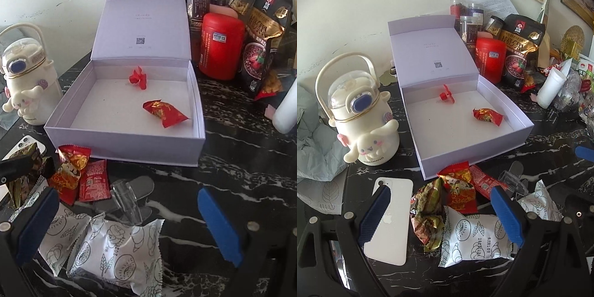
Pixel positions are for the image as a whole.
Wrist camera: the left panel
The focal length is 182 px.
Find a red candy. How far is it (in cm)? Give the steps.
Position in the image: (164, 113)
Opposite edges: (148, 101), (178, 124)
Apparent span = sqrt((178 - 148)**2 + (124 - 101)**2) = 38 px
True span ~ 6.4 cm
Distance = focal length * true span / apparent span = 182 * 6.4 / 38 = 30.7 cm
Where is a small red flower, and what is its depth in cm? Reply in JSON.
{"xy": [138, 77], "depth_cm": 37.0}
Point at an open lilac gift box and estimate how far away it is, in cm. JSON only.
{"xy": [124, 148], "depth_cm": 24.7}
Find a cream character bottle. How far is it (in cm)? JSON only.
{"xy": [27, 80], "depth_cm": 25.7}
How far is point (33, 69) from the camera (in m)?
0.257
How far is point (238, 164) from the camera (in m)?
0.241
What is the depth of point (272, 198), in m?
0.193
